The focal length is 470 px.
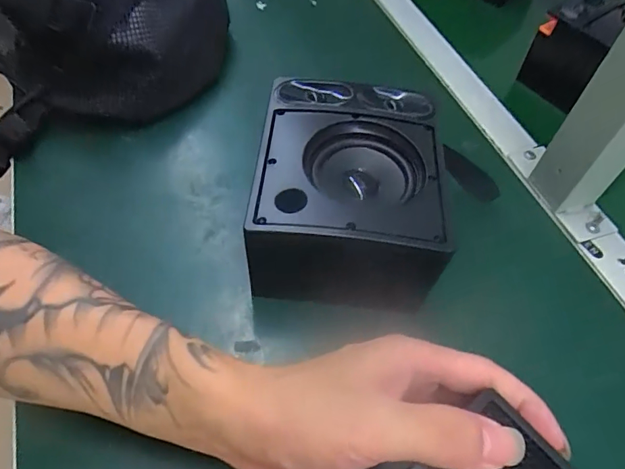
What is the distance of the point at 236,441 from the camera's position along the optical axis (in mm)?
216

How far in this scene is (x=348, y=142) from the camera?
0.321 metres

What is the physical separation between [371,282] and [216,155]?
0.183 meters

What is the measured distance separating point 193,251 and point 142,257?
50mm

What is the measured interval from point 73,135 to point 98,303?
0.200 metres

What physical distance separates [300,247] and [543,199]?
0.232 metres

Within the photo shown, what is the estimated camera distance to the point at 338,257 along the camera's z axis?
28.0 centimetres

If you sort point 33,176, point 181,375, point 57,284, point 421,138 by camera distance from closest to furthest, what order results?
point 181,375 < point 57,284 < point 421,138 < point 33,176

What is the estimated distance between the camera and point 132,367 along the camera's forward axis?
0.232 m

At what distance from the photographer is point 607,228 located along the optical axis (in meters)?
0.380

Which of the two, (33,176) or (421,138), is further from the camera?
(33,176)

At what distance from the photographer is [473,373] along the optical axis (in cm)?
22.5

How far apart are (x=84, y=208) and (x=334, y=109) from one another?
22.3 cm

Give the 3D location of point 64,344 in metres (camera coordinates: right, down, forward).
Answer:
(-0.125, 0.055, 0.237)

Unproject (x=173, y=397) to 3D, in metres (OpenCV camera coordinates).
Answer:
(-0.066, 0.077, 0.225)

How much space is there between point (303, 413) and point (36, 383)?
0.474 ft

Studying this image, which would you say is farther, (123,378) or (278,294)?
(278,294)

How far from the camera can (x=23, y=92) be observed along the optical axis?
0.385 metres

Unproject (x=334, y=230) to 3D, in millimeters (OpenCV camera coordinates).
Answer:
(12, -3, 263)

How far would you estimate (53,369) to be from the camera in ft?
0.782

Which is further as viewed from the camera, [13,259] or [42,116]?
[42,116]

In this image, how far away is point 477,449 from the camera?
0.627ft

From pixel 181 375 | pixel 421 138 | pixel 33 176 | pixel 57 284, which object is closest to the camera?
pixel 181 375
